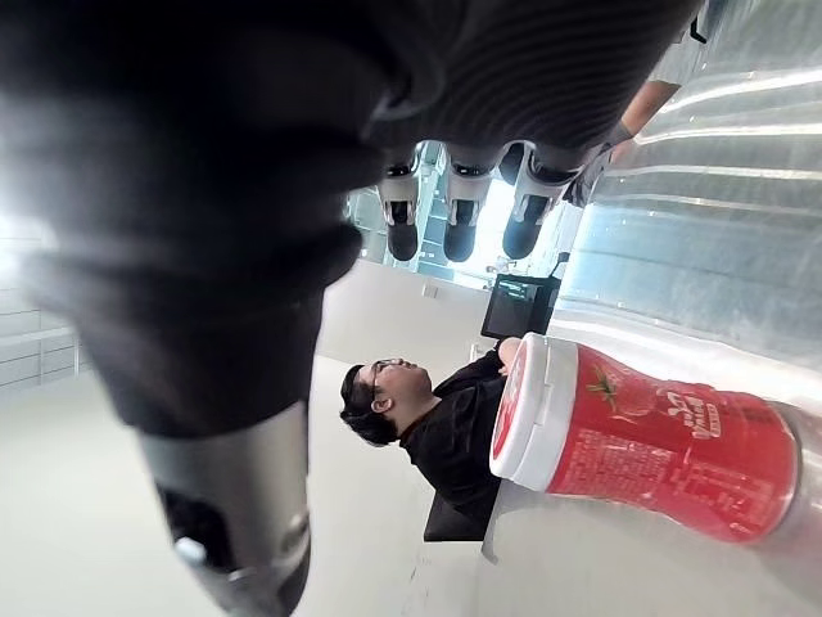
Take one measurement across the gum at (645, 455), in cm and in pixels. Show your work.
Actual span ≈ 4.9 cm
Edges: (630, 506), (667, 381)
Apparent span = √((667 − 630)² + (506 − 381)²) = 130 px
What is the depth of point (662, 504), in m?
0.140
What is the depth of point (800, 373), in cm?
15.5
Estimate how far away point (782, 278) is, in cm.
17.7
